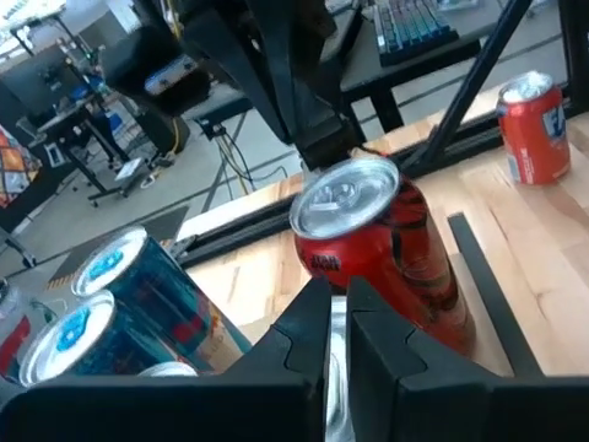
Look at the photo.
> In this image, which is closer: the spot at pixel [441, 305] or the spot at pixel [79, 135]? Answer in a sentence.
For the spot at pixel [441, 305] versus the spot at pixel [79, 135], closer to the camera is the spot at pixel [441, 305].
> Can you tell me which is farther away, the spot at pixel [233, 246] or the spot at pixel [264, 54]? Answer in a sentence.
Between the spot at pixel [233, 246] and the spot at pixel [264, 54], the greater distance from the camera belongs to the spot at pixel [233, 246].
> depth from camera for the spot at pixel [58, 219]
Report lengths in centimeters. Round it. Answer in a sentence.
The distance from the camera to the spot at pixel [58, 219] is 457 cm.
